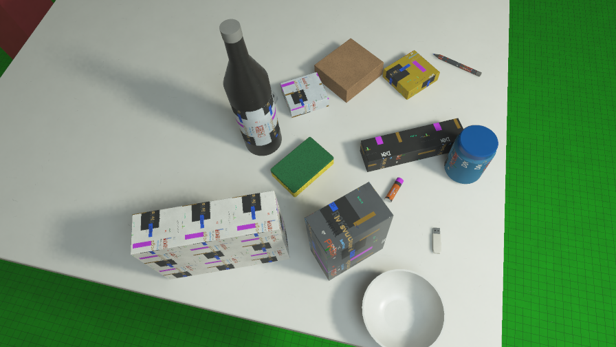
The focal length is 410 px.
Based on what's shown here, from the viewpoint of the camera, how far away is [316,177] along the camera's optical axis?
2.603 feet

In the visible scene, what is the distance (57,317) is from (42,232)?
2.952 feet

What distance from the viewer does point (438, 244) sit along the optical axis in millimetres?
717

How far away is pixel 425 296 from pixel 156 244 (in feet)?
1.395

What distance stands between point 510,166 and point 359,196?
1.274 m

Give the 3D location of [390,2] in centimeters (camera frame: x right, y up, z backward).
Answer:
(20.3, 41.8, -100.7)

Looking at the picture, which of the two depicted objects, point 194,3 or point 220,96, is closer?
point 220,96

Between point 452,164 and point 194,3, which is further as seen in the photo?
point 194,3

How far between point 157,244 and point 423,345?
0.422 metres

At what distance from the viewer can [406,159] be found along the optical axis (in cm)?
78.8

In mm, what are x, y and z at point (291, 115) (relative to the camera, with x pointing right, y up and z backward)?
(-34, 121, -859)

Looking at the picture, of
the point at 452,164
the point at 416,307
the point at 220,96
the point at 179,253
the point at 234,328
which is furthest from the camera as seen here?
the point at 234,328

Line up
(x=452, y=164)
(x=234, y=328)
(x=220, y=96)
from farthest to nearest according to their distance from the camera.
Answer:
1. (x=234, y=328)
2. (x=220, y=96)
3. (x=452, y=164)

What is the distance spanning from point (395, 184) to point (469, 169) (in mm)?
132

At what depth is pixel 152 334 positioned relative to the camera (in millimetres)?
1434

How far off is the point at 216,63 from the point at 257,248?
497 mm

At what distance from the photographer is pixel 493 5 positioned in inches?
38.63

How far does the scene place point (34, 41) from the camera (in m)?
1.023

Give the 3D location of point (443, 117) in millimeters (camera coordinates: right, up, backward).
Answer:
(279, 115, -845)

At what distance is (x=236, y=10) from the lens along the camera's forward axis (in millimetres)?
1028

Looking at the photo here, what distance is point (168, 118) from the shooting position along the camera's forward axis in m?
0.888

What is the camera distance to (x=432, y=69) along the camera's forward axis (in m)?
0.870
